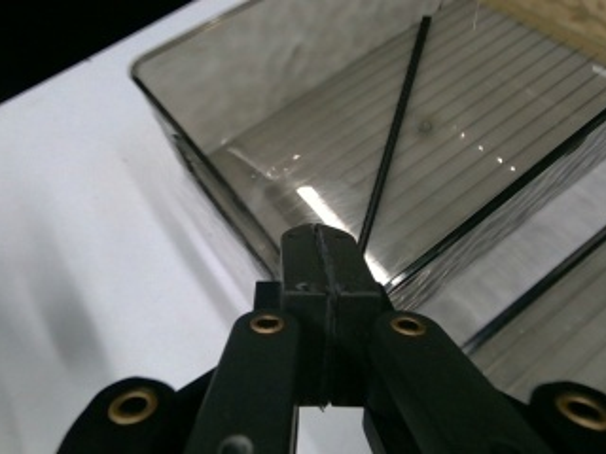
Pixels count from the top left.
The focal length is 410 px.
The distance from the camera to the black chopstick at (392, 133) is 9.7 in.
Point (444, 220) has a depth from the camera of 8.6 in.
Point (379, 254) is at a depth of 8.4 in.
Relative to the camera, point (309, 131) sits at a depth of 10.1 in.
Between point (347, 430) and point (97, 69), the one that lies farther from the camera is point (97, 69).
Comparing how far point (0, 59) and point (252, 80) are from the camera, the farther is point (0, 59).
